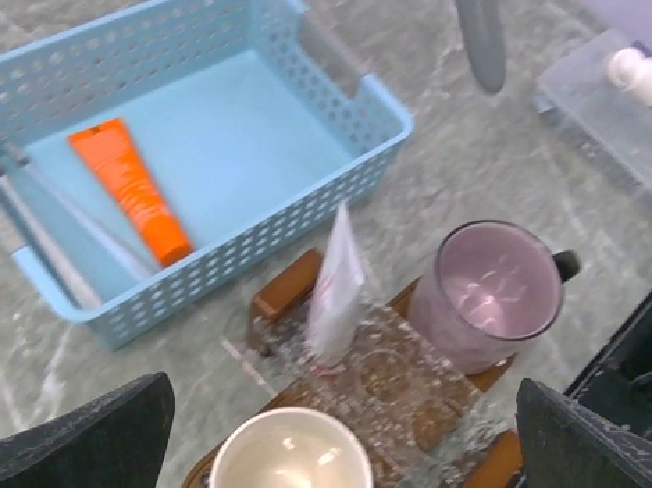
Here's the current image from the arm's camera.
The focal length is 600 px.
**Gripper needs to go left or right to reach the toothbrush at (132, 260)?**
left

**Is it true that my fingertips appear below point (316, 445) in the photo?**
no

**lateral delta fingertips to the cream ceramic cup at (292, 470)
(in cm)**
left: 4.3

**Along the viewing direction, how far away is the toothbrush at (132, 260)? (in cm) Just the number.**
45.6

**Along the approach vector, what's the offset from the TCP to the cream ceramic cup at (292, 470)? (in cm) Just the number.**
9.0

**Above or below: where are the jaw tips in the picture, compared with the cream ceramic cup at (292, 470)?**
above

